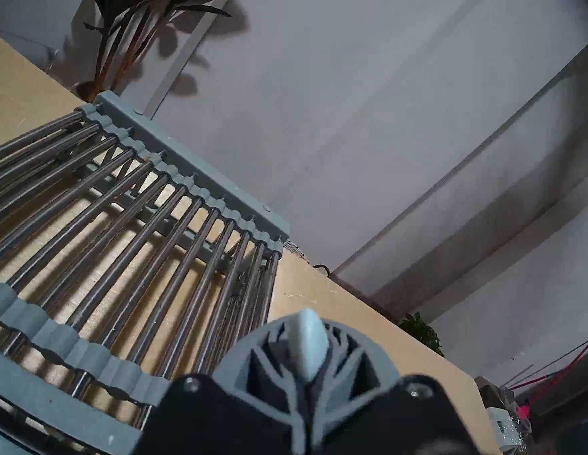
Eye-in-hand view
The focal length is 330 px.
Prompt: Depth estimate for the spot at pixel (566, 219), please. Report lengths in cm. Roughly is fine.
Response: Roughly 166 centimeters.

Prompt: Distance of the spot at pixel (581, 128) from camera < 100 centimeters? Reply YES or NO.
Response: NO.

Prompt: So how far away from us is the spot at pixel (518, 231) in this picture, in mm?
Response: Roughly 1909 millimeters.

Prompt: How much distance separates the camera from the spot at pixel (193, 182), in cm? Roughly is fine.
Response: Roughly 29 centimeters.

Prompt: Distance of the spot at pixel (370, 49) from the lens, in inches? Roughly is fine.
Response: Roughly 57 inches.

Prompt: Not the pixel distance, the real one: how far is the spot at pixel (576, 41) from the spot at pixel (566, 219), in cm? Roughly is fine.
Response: Roughly 99 centimeters.

